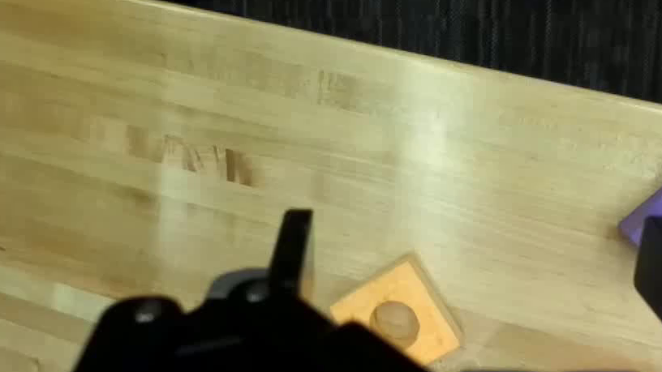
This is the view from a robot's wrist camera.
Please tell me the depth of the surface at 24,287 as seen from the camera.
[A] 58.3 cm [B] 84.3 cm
[A] 58.3 cm
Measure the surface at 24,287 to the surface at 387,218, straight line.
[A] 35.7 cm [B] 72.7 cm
[A] 35.7 cm
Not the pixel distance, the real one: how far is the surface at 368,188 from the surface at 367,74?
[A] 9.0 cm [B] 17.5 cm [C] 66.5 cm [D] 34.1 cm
[A] 9.0 cm
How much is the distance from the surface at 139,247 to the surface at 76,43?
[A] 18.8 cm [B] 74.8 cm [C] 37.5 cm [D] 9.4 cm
[A] 18.8 cm
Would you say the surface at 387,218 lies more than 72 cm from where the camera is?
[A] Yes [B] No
[B] No
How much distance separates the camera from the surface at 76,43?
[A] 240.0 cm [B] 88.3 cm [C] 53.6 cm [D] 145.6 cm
[C] 53.6 cm
